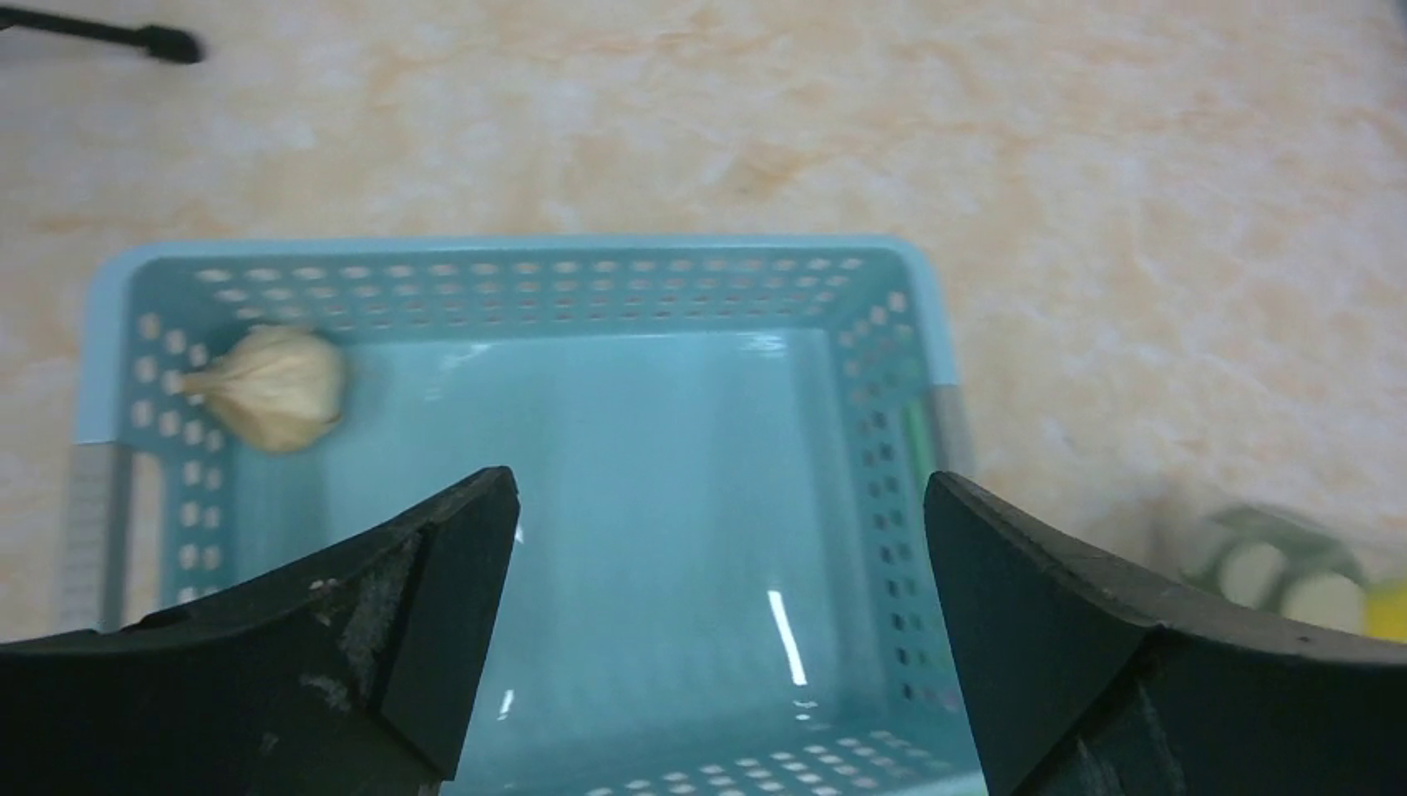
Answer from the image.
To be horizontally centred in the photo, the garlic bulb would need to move right.
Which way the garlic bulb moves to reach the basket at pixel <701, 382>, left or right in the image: right.
